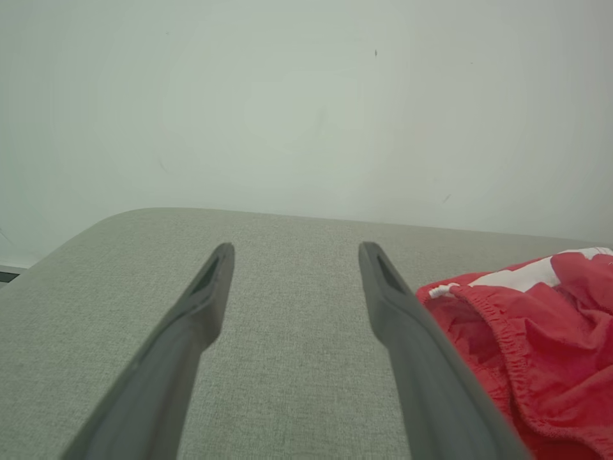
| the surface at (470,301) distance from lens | 24.4 cm |
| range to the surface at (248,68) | 56.0 cm |
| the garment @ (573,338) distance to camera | 22.7 cm |
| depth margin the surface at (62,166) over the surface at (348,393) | 43.2 cm |
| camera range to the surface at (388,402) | 21.5 cm |
